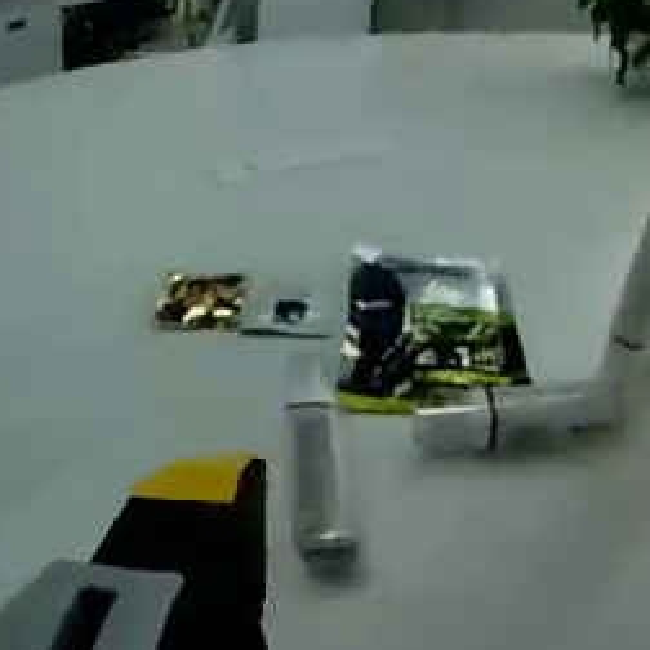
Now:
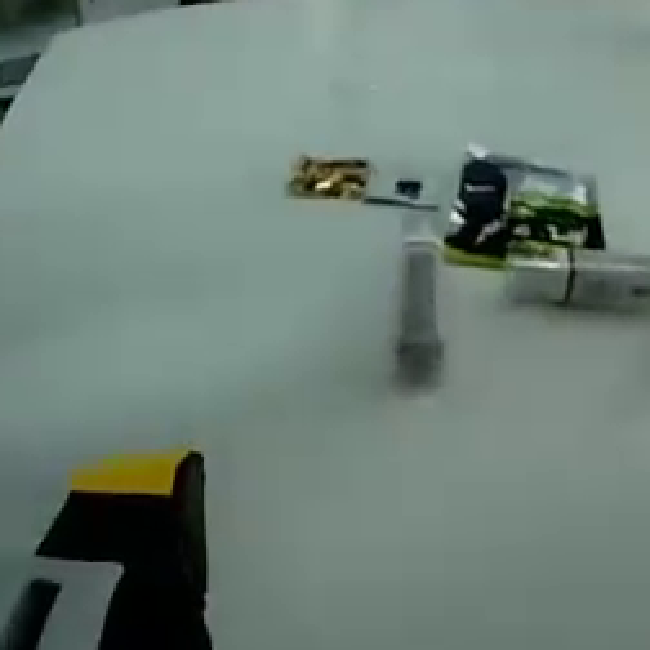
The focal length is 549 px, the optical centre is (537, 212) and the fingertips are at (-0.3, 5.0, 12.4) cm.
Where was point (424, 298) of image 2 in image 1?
[323, 481]
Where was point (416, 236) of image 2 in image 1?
[305, 392]
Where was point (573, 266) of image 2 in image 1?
[494, 409]
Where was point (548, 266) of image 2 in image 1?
[464, 412]
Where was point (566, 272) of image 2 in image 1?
[486, 417]
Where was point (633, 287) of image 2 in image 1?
[567, 425]
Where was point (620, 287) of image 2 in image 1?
[552, 428]
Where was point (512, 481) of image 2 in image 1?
out of view
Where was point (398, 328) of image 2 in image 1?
[296, 520]
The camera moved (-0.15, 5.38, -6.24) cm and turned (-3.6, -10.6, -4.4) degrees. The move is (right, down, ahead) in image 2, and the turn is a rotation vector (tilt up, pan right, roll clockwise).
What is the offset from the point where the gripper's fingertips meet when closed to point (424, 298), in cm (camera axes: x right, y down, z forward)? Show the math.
In image 1: (323, 481)
Lens distortion: too large to triangulate
Estimated depth ≈ 29.5 cm
Right of the camera ≈ -6.2 cm
Down from the camera ≈ 4.8 cm
Offset = (right, down, depth) - fingertips = (-6.2, 4.8, 29.5) - (-0.3, 5.0, 12.4) = (-5.9, -0.2, 17.1) cm
Between the fingers? no
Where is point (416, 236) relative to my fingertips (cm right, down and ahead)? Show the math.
In image 1: (305, 392)
Lens distortion: too large to triangulate
Estimated depth ≈ 34.2 cm
Right of the camera ≈ -7.7 cm
Down from the camera ≈ 1.5 cm
Offset = (right, down, depth) - fingertips = (-7.7, 1.5, 34.2) - (-0.3, 5.0, 12.4) = (-7.4, -3.5, 21.8) cm
Between the fingers? no
